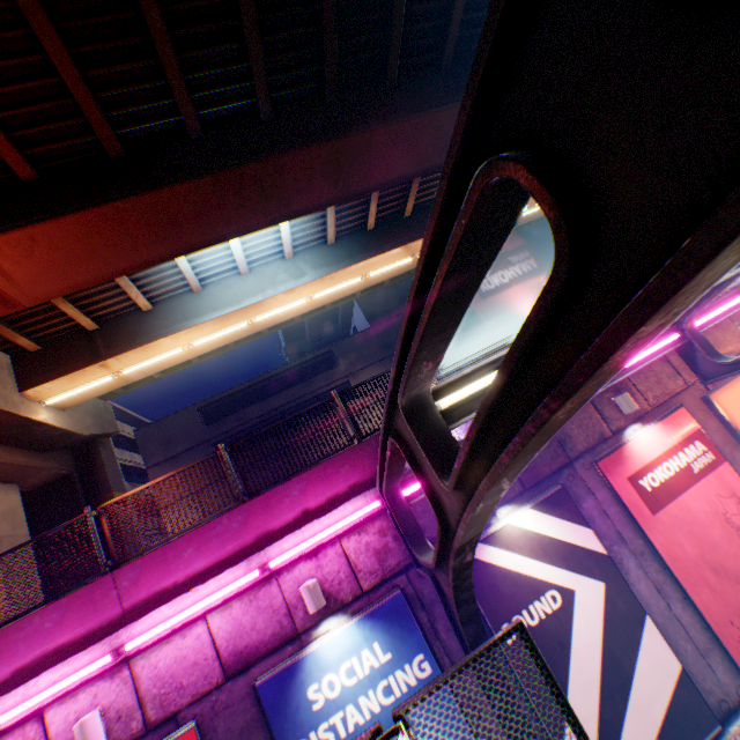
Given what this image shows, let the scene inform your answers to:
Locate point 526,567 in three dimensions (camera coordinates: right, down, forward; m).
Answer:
(2.82, 3.55, 6.66)

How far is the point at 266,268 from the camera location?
45.7 feet

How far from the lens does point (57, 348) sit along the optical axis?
12.1 meters

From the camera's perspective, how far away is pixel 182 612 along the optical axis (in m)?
5.86

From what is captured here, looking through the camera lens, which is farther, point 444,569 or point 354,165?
point 354,165

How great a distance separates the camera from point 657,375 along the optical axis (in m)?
8.49

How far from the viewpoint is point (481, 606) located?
20.9 feet

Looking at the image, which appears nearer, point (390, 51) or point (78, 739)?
point (78, 739)

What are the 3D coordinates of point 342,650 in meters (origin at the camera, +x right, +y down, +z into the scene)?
(-0.44, 4.51, 5.95)

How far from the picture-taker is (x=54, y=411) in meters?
12.7

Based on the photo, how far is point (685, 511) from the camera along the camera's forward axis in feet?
24.0

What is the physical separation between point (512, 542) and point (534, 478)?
1.34 metres

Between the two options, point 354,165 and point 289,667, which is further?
point 354,165

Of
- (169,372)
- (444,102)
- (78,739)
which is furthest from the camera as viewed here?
(169,372)

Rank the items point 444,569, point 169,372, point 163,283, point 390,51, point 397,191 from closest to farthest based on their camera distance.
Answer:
1. point 444,569
2. point 390,51
3. point 163,283
4. point 397,191
5. point 169,372

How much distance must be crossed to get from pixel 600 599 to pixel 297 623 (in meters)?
5.33

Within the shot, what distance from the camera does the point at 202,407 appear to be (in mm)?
27891

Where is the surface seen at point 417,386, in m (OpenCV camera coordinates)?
(0.37, 0.13, 2.86)

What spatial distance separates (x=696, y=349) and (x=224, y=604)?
10241mm

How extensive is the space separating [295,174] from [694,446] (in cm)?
1108

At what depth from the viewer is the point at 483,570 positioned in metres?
6.57

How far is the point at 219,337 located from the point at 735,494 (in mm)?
15287

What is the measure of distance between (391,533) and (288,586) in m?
1.96
